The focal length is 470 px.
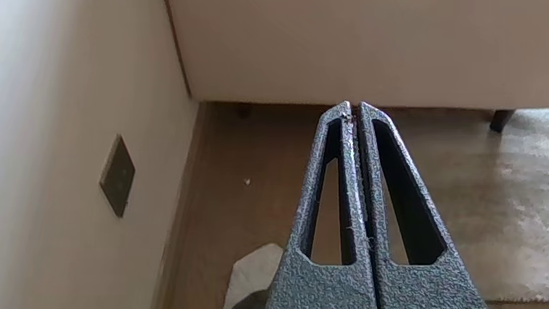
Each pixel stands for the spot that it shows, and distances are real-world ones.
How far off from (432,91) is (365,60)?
17.3cm

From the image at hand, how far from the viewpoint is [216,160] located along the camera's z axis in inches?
45.24

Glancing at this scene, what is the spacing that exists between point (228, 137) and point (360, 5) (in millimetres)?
493

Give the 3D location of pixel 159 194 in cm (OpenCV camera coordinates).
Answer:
(-20.4, 7.2, 86.9)

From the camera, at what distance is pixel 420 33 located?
880mm

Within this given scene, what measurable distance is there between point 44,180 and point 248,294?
0.526 metres

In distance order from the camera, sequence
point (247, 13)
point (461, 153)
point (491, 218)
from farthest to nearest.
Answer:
point (461, 153), point (491, 218), point (247, 13)

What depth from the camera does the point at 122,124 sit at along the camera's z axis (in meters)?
0.686

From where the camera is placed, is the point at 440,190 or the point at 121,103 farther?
the point at 440,190

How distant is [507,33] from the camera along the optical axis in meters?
0.867

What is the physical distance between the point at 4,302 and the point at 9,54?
0.700ft

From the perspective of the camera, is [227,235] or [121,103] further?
[227,235]

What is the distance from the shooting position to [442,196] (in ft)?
3.428

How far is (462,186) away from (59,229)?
2.790ft

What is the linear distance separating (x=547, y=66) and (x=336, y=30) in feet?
1.452

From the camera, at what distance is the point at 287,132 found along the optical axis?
1.196m

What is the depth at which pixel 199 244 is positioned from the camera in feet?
3.323

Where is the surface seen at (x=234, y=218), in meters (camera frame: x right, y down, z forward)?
(-0.087, 0.139, 1.050)

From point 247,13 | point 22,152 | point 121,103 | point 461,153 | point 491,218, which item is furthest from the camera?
point 461,153

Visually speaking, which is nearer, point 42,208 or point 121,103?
point 42,208

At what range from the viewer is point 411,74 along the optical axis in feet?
3.155

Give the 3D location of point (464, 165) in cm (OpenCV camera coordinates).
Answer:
(44.8, 2.8, 109.8)

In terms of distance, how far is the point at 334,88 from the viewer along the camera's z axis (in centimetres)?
100.5
